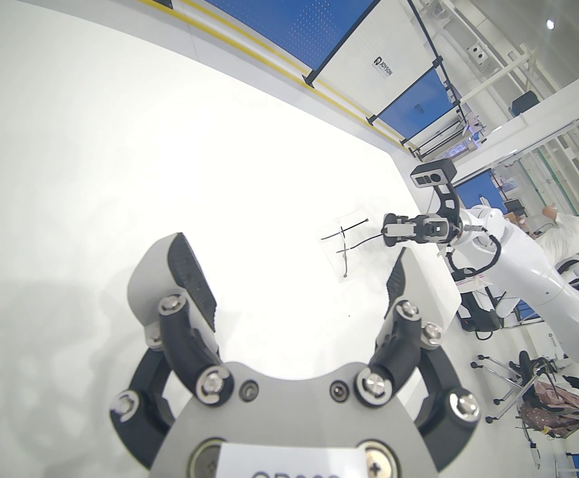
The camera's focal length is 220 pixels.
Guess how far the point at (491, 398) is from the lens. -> 2041 millimetres
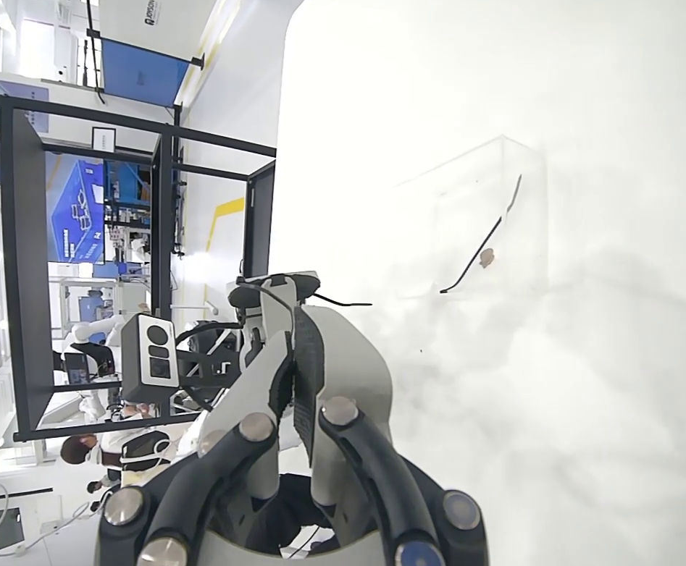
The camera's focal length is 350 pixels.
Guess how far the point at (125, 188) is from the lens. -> 3299 millimetres
